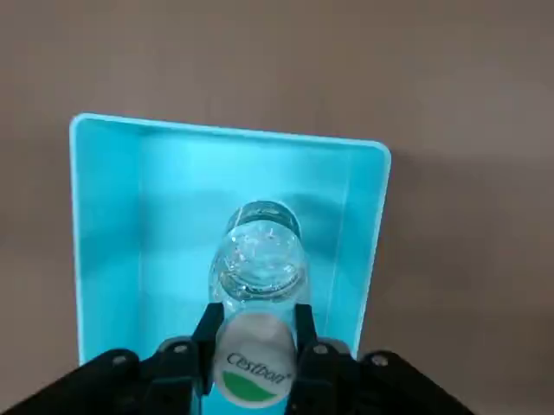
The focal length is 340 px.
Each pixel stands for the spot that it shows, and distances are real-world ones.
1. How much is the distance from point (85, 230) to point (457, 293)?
0.384 meters
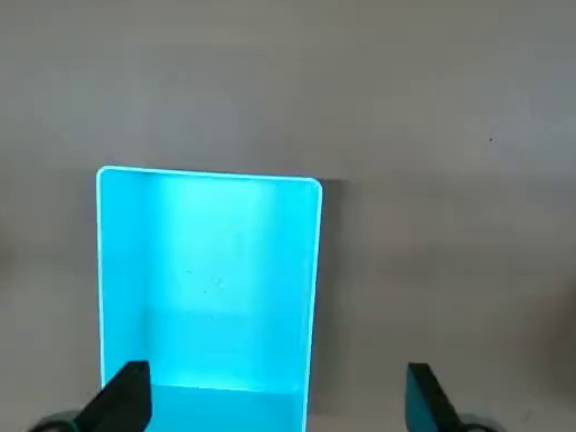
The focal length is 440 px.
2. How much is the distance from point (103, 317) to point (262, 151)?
0.270 meters
